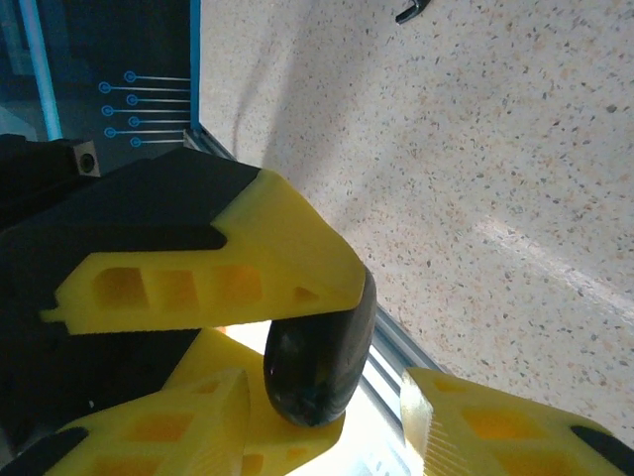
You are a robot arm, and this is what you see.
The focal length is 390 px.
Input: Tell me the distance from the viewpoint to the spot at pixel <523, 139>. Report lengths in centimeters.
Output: Somewhere near 20.3cm.
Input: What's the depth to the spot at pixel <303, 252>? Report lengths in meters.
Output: It's about 0.086m away.
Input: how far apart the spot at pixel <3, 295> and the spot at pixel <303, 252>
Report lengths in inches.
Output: roughly 2.3in
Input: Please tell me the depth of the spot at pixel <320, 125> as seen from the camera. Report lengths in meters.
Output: It's 0.355m away.
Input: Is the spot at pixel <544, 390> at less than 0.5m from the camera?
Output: Yep.
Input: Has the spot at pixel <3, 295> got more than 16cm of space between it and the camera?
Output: Nope.
